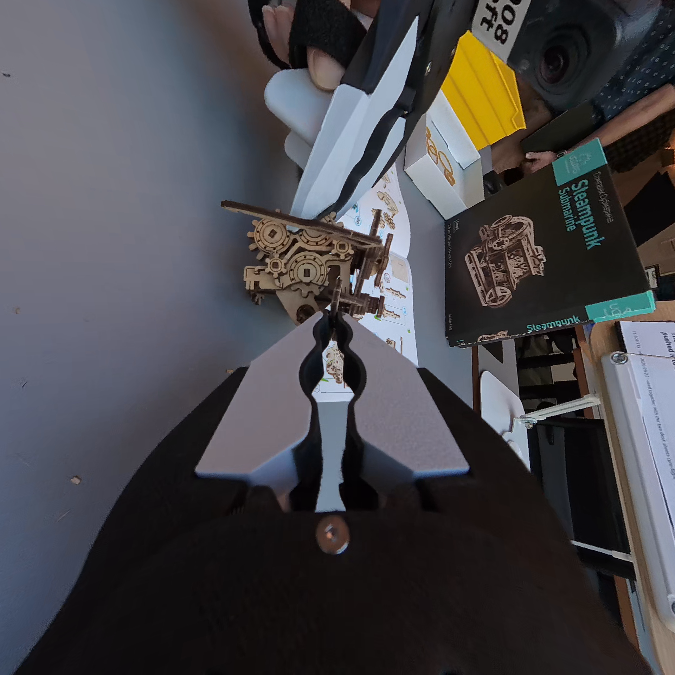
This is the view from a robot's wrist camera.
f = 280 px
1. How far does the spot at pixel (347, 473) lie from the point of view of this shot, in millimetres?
197 millimetres
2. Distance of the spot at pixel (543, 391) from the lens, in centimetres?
154 centimetres
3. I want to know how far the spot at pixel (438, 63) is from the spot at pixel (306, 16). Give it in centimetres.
8 centimetres
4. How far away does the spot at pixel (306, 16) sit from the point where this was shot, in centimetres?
12 centimetres
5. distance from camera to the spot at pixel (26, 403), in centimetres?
11 centimetres
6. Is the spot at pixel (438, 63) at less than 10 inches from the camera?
yes
